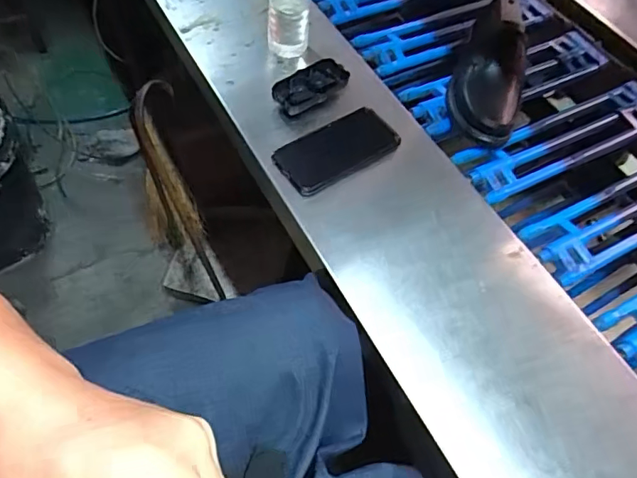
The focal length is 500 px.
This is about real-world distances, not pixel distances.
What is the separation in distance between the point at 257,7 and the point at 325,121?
270 millimetres

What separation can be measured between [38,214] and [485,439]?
123.4 centimetres

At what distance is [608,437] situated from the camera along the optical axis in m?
0.50

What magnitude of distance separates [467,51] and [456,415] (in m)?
0.56

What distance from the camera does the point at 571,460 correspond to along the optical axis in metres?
0.48

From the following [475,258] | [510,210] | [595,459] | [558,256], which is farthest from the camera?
[510,210]

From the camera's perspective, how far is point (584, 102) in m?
0.84

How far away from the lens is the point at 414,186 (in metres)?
0.64

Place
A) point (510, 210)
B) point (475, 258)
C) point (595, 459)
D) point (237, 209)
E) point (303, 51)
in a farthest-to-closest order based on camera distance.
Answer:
1. point (237, 209)
2. point (510, 210)
3. point (303, 51)
4. point (475, 258)
5. point (595, 459)

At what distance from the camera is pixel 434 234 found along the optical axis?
607mm

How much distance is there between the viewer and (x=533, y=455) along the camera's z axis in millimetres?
483

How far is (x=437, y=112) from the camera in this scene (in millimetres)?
781

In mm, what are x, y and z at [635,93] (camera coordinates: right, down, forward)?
(550, -252, 864)

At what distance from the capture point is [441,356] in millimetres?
527

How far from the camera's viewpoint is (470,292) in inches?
22.18

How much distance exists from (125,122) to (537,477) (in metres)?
1.53

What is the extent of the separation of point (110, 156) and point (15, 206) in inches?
15.00

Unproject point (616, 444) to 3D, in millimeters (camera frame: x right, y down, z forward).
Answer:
(296, 204, 496)

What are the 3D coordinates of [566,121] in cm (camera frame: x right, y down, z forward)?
(41.0, -19.4, 82.3)

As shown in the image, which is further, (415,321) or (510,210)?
(510,210)

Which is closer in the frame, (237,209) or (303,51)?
(303,51)

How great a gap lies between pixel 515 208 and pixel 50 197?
129.8cm

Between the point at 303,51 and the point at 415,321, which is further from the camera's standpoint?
the point at 303,51
